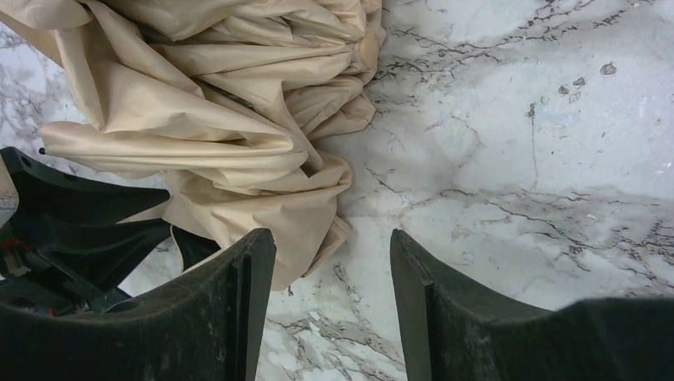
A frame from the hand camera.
**Question:** In this image, which is closer: the spot at pixel <603, 136> or the spot at pixel <397, 80>?
**Answer:** spot at pixel <603, 136>

**Question:** What is the true 3D distance from the spot at pixel <382, 317> to the spot at pixel <489, 39>, in mm?
**Answer:** 175

**Question:** the depth at the spot at pixel <489, 39>, in mm?
**Answer:** 188

**Question:** Report the depth value at the spot at pixel <161, 153>. Use mm.
**Answer:** 168

**Question:** From where this photo was taken, how far away is the spot at pixel <382, 317>, in mm?
**Answer:** 235

**Question:** Measured from the camera, is the spot at pixel <208, 161> farther than the spot at pixel <204, 267>?
**Answer:** Yes.

